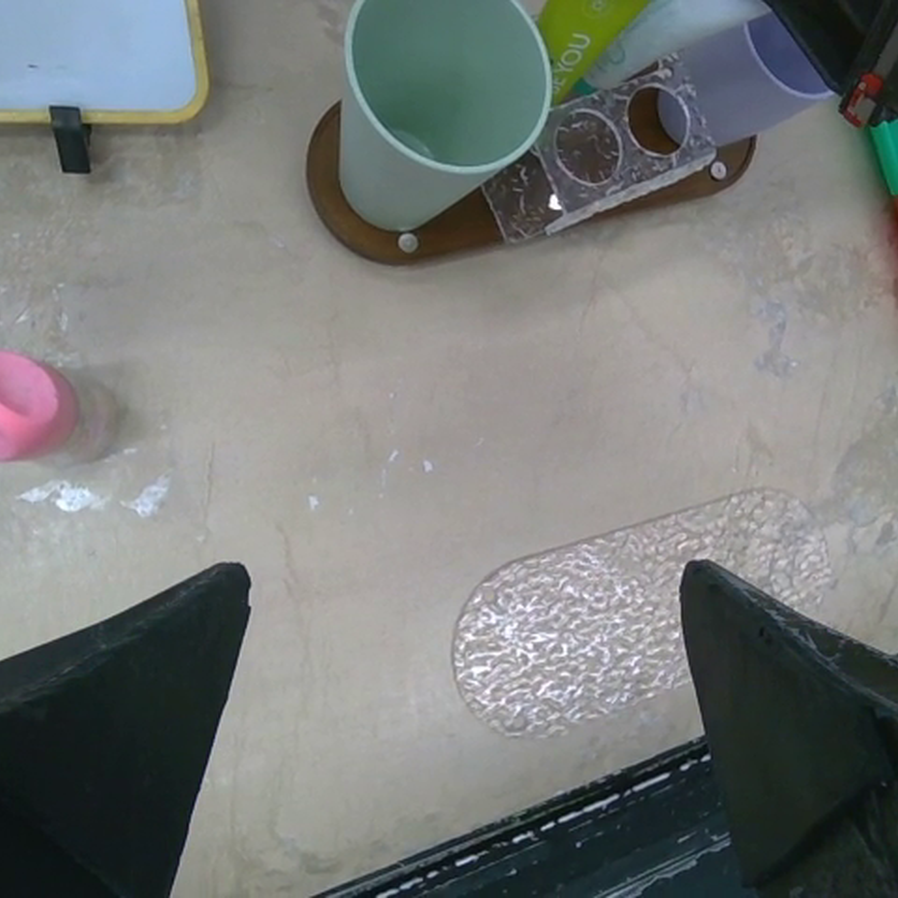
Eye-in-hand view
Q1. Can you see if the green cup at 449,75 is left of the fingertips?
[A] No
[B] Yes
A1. B

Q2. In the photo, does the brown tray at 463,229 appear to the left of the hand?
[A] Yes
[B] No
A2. A

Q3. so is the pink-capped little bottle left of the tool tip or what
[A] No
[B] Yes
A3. B

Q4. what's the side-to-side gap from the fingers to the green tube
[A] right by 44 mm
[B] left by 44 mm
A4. A

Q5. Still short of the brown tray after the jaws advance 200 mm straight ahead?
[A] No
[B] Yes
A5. B

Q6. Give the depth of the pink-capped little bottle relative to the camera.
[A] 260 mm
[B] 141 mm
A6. A

